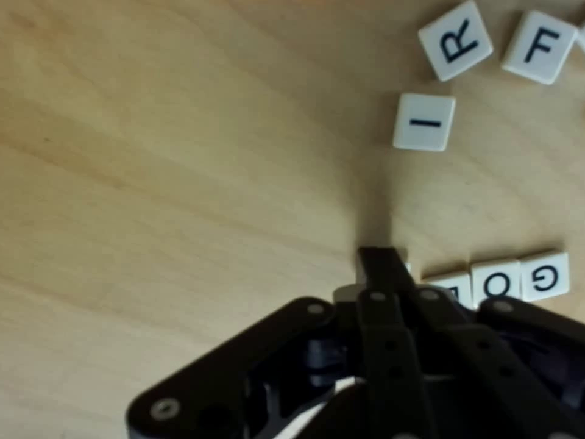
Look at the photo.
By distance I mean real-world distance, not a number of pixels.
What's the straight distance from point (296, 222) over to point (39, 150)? Approx. 9.3 centimetres.
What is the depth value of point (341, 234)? Approx. 17.0 centimetres.
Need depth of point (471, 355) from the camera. Approx. 9.3 centimetres.
